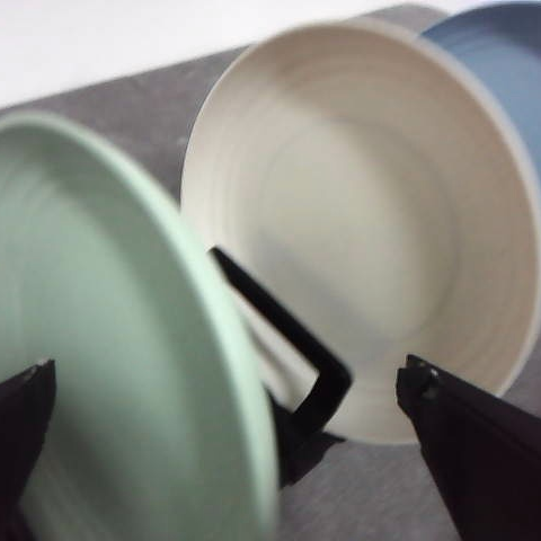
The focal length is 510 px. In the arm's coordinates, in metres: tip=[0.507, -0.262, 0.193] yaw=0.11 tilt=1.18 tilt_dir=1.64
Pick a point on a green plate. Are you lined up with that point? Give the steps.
Green plate: pixel (87, 328)
Spot straight below the gripper: (226, 399)
Gap right in the image ≈ -0.054 m
Gap up in the image ≈ 0.059 m
Image right, in the arm's axes = (cos(yaw), sin(yaw)) = (cos(0.11), sin(0.11)) = (0.994, 0.110)
Image up, in the arm's axes = (-sin(yaw), cos(yaw)) = (-0.110, 0.994)
Move = gap right × image right + gap up × image up = -0.054 × (0.994, 0.110) + 0.059 × (-0.110, 0.994) = (-0.060, 0.053) m
Goal = tip + move = (0.507, -0.262) + (-0.060, 0.053) = (0.447, -0.209) m
Length of the move = √((-0.060)² + 0.053²) = 0.080 m
Lined up (within 0.02 m)? 0.080 ≥ 0.02, so no
